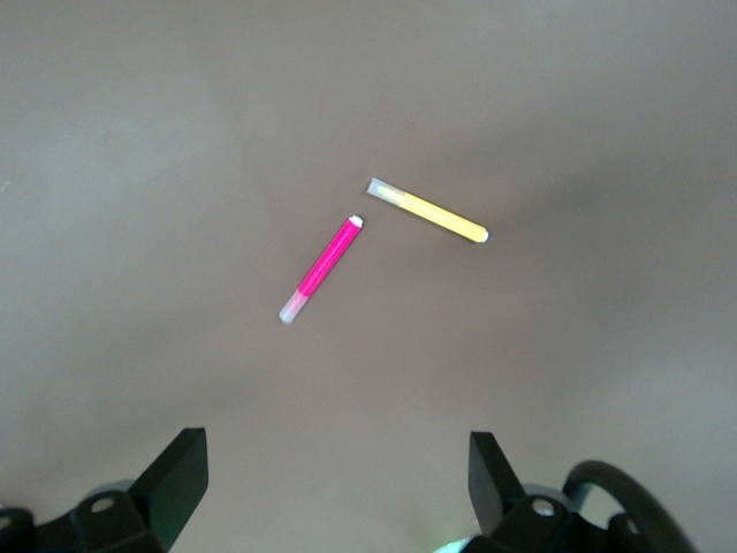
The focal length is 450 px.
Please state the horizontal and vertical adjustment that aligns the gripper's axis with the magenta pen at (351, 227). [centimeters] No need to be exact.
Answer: Left: 1 centimeter; up: 8 centimeters
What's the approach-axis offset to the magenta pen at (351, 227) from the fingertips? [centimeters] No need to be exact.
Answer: About 29 centimeters
